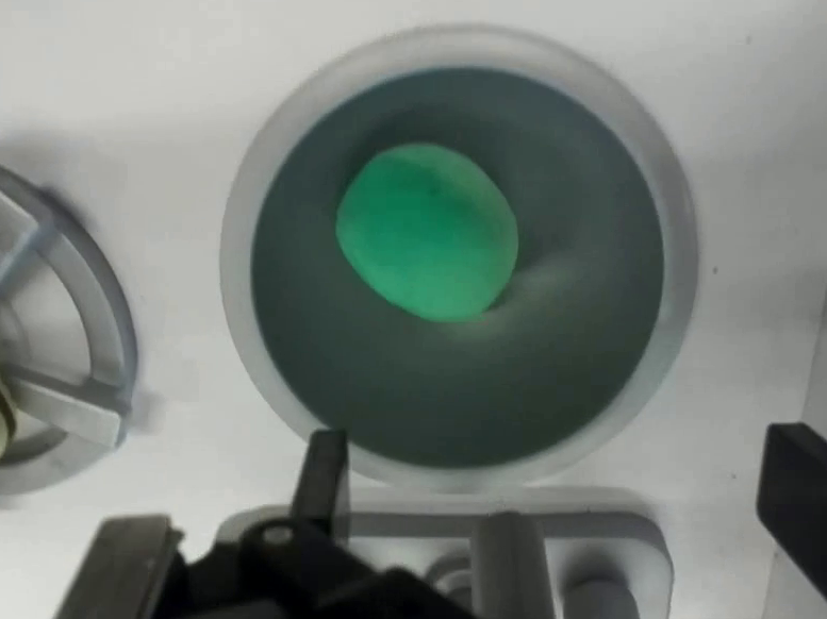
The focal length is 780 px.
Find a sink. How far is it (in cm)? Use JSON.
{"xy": [569, 388], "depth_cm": 28.3}
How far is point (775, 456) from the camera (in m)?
0.159
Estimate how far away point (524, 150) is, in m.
0.262
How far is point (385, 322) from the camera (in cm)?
29.3
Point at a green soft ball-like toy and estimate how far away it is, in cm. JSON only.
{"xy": [430, 230], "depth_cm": 27.0}
